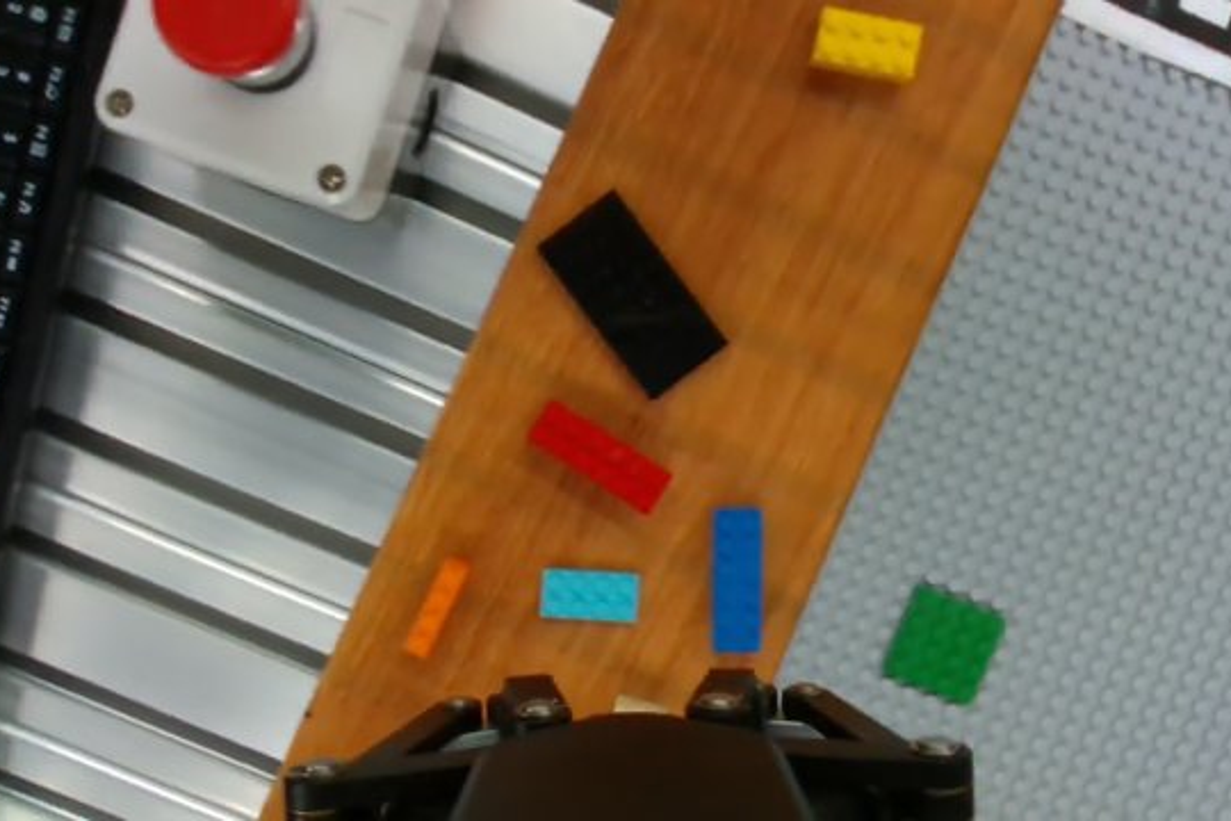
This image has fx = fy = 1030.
### Dragging both straight at the camera, does the red push button at (240,49) reach it before the baseplate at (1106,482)? Format: JSON
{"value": "yes"}

### Poking the baseplate so it moves away from the image's vertical centre line: right or left side? Format: JSON
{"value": "left"}

### Scrolling through this picture from its lower end, which of the green block at (938,660) or the baseplate do you come across first? Format: JSON
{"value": "the green block"}

### Assuming the baseplate and the red push button at (240,49) were identical in real size, which would cover fewer pixels, the baseplate or the red push button at (240,49)? Format: JSON
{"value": "the baseplate"}

### If the camera rolled a half turn around its lens axis, which side of the image would the red push button at (240,49) be on, right or left? Format: JSON
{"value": "right"}

### After spinning the image half a turn, is the red push button at (240,49) on the right-hand side? Format: JSON
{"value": "yes"}

